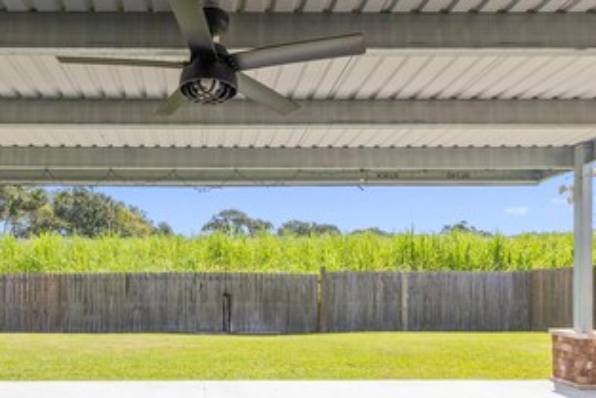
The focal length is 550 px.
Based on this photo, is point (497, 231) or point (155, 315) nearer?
point (155, 315)

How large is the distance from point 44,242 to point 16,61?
12438 mm

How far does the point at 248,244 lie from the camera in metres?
15.6

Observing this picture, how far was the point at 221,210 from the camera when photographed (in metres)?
41.3

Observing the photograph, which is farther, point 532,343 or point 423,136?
point 532,343

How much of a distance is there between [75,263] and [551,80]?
1329 centimetres

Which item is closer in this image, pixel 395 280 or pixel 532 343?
pixel 532 343

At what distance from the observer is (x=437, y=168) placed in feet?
22.1

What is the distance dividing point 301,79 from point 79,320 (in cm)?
1043

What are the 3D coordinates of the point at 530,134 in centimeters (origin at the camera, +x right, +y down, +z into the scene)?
(228, -61, 612)

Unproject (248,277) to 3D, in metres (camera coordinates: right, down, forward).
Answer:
(-1.28, 1.97, 13.45)

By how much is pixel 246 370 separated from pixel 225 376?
598mm

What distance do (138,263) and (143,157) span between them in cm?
973

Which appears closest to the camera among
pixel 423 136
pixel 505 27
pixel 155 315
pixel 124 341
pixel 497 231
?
pixel 505 27

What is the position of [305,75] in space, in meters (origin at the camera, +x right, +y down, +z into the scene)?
(0.02, -0.94, 4.47)

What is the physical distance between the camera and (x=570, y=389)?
249 inches

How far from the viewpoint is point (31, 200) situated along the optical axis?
2544 cm

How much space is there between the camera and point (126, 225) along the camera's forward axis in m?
31.0

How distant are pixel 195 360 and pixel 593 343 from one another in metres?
5.21

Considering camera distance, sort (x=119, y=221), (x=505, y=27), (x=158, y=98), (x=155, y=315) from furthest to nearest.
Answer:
1. (x=119, y=221)
2. (x=155, y=315)
3. (x=158, y=98)
4. (x=505, y=27)

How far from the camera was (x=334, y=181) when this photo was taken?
7.18 meters

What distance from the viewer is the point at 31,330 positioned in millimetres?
12413

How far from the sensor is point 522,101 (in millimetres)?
5443
